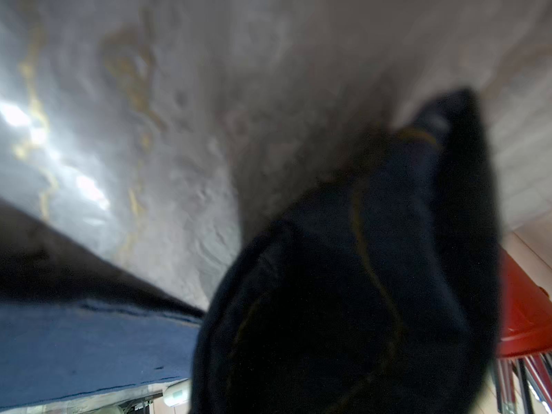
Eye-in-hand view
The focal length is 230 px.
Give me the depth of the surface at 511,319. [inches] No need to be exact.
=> 12 inches
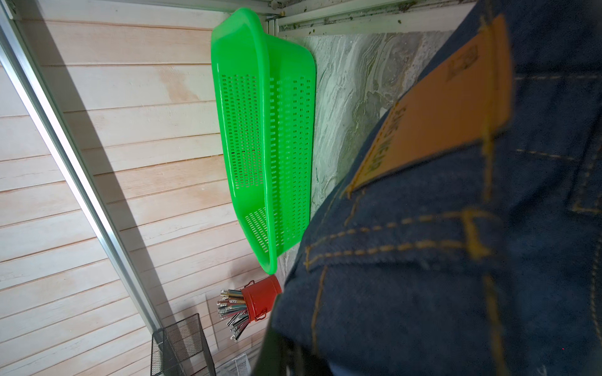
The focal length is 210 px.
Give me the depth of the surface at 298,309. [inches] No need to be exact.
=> 3 inches
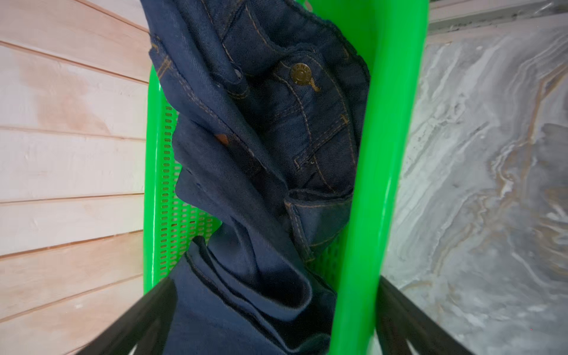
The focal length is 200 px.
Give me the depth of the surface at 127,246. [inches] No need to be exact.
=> 11 inches
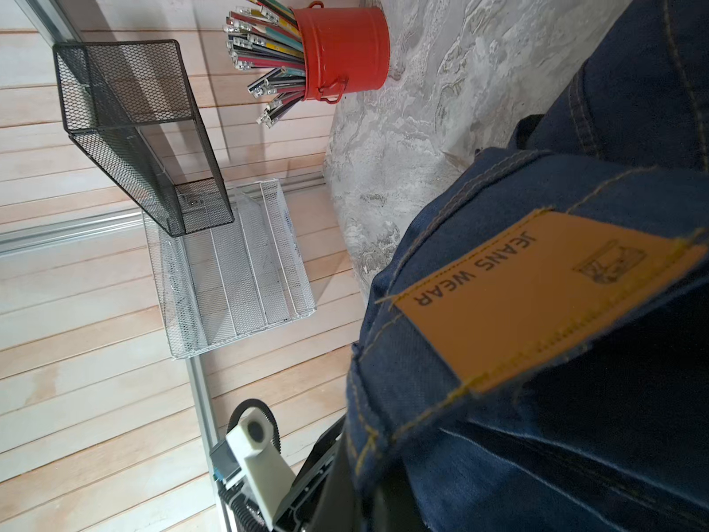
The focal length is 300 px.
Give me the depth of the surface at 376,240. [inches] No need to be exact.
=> 23 inches
